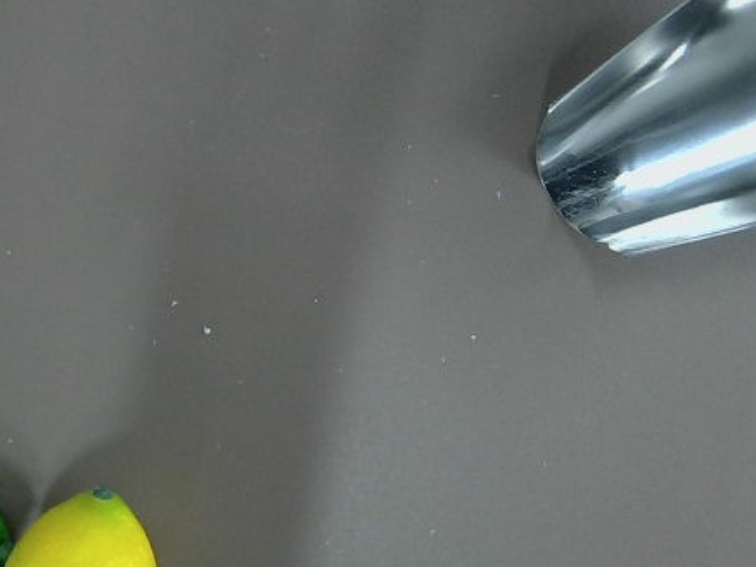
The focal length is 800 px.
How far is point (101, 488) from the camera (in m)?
0.369
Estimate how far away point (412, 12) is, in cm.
35.3
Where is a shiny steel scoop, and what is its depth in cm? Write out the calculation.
Location: (713, 128)
Endpoints: (682, 6), (738, 229)
Size in pixels = √((738 − 682)² + (229 − 6)²) = 230 px
Real size ≈ 9.4 cm
Distance from the camera = focal length × real size ÷ size in pixels = 800 × 9.4 ÷ 230 = 32.7 cm
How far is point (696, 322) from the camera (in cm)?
33.8
